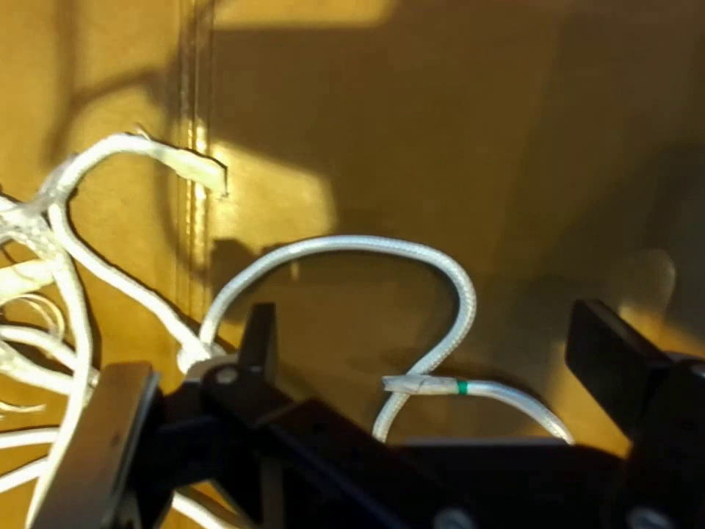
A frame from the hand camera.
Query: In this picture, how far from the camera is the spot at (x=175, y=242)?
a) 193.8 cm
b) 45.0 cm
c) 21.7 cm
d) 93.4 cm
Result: c)
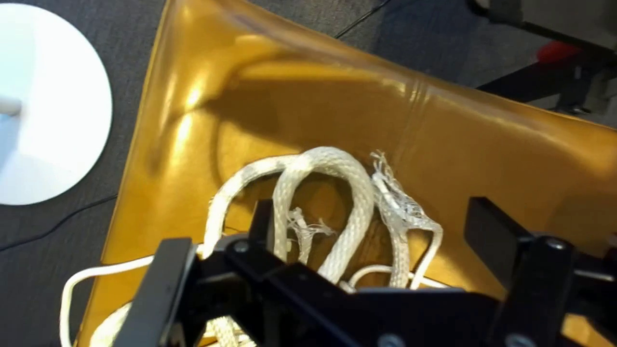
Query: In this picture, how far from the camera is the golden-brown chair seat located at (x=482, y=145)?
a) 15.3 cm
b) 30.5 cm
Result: b)
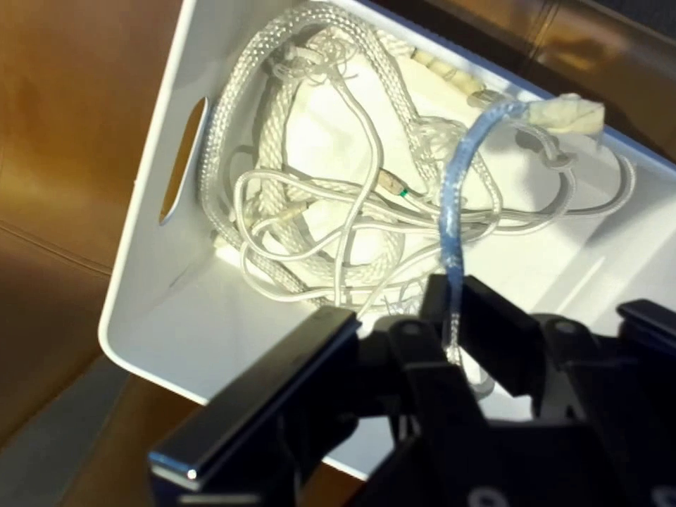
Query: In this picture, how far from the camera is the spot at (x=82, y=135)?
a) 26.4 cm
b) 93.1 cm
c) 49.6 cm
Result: c)
